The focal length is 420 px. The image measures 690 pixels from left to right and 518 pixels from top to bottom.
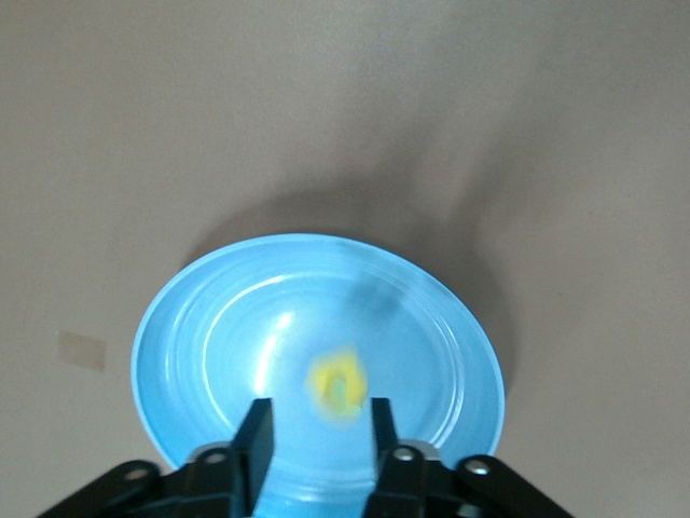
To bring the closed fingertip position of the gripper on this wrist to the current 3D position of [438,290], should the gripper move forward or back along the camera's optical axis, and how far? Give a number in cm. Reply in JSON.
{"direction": "forward", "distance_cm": 3.1}

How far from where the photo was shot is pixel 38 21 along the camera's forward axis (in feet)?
0.618

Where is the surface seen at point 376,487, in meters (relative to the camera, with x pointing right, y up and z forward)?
(0.007, -0.052, 0.096)

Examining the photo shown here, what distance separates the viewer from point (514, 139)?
18.6 centimetres

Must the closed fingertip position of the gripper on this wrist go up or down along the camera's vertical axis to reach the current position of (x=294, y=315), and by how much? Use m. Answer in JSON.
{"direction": "up", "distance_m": 0.035}

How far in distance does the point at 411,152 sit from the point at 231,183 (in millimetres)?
89

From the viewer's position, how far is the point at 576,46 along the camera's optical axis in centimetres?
17.1

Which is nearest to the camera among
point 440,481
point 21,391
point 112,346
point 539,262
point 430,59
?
point 440,481

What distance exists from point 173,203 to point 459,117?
0.146 m

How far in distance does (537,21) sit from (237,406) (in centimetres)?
24.6

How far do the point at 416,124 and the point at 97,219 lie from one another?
17.2 cm

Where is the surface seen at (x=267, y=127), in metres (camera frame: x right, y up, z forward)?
(-0.038, 0.063, 0.195)

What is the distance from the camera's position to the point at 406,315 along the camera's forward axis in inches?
8.45

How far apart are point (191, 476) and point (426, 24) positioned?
184mm

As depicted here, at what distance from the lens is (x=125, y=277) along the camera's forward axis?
23.2 cm

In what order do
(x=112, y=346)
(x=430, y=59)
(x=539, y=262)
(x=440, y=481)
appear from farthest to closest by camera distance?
(x=112, y=346) → (x=539, y=262) → (x=430, y=59) → (x=440, y=481)

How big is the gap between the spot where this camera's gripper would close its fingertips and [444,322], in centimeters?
8.0

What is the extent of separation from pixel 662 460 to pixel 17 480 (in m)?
0.430

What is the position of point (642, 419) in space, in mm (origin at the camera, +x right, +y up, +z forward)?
(164, -87, 232)

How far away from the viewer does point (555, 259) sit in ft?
0.670

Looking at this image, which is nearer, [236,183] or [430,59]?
[430,59]

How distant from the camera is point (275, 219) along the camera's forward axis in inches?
8.30

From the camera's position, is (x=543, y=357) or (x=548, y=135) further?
(x=543, y=357)

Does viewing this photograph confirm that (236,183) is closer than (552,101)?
No

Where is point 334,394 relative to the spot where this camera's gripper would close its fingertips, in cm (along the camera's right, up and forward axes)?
(0.3, -1.1, 7.1)

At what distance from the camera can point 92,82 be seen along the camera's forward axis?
0.196m

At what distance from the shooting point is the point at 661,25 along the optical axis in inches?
6.52
